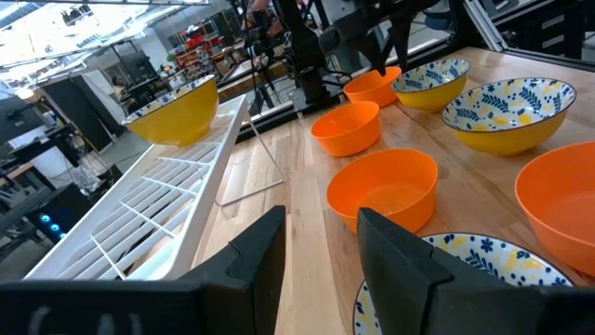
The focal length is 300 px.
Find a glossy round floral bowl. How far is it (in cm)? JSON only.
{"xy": [172, 120], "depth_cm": 31.0}
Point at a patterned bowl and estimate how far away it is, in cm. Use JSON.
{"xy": [498, 257], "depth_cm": 20.2}
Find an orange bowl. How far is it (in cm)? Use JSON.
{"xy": [385, 182], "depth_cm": 38.4}
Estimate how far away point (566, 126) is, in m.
0.34
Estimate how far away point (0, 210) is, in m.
2.79
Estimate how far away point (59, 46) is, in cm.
379.5
